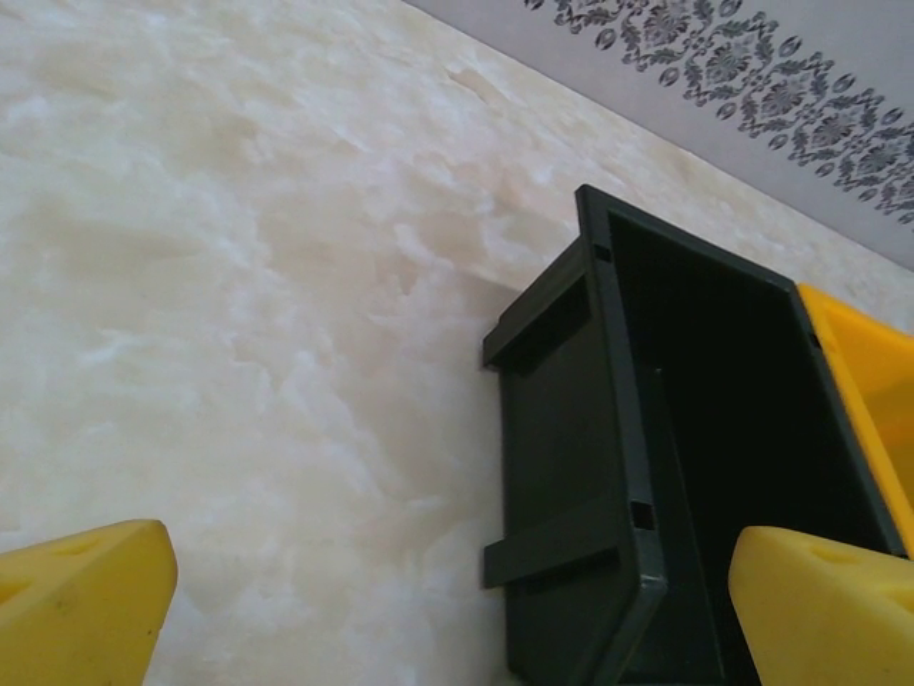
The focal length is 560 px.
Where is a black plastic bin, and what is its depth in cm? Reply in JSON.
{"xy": [674, 418], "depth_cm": 28.1}
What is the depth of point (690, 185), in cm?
43.8
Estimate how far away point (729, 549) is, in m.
0.24
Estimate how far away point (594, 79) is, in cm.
41.8
